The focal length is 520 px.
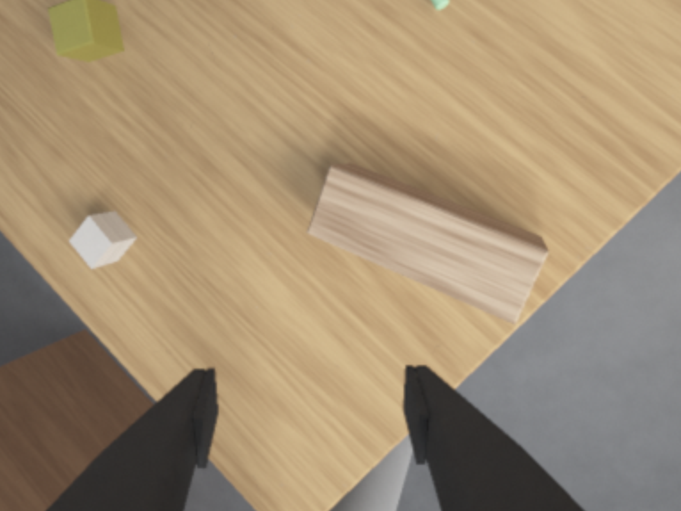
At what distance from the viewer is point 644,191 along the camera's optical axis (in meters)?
0.272

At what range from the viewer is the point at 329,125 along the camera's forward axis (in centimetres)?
31.1

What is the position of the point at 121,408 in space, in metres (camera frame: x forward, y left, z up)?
(1.243, 0.519, -0.355)

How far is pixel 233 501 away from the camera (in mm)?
1303

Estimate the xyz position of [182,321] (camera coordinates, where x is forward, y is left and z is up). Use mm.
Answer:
(370, 113, -45)

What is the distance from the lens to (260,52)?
31.4 cm

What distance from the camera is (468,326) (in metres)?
0.312

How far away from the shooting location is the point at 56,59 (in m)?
0.359

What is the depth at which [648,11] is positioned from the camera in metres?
0.254

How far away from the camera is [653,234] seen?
3.048ft
